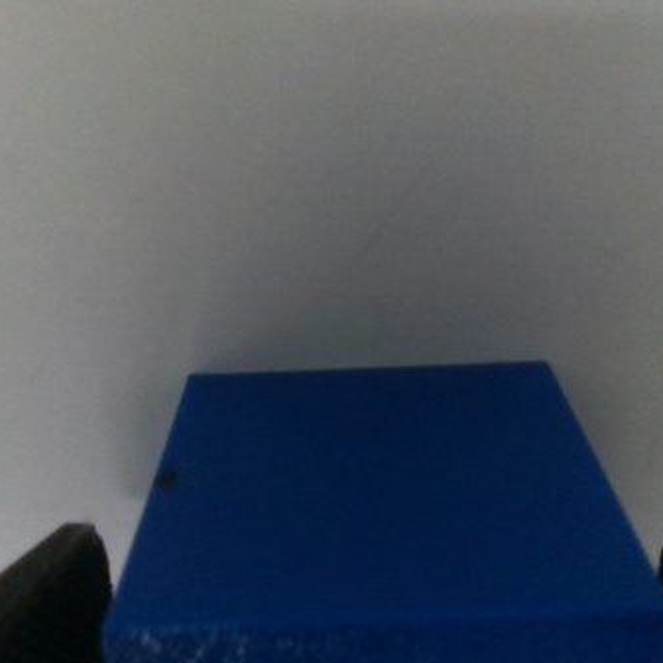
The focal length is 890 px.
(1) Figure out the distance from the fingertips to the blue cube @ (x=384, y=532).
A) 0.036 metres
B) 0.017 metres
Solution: A
